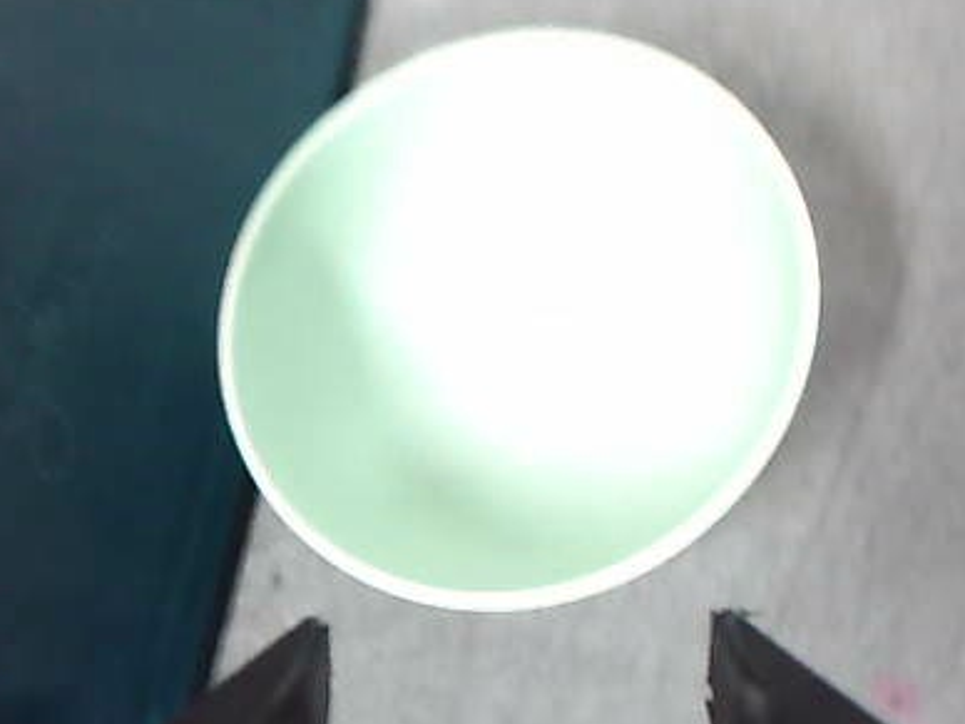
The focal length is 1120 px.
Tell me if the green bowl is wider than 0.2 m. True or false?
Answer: false
